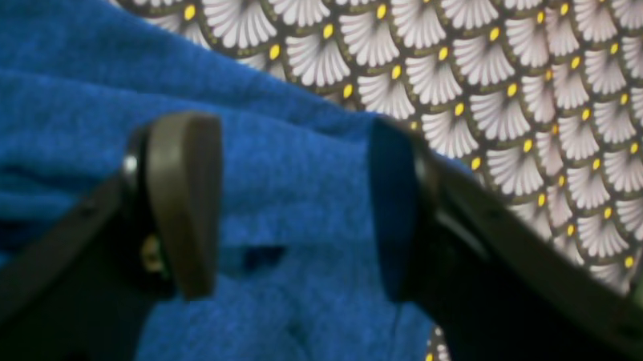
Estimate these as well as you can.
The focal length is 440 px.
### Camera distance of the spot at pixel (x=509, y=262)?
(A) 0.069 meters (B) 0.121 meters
A

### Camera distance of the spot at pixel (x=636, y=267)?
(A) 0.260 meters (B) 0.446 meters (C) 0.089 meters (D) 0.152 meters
A

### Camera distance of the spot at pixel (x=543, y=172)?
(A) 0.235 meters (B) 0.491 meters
A

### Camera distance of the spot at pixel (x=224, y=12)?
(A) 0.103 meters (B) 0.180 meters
B

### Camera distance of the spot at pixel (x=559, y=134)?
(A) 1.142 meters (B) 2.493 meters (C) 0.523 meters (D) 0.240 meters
D

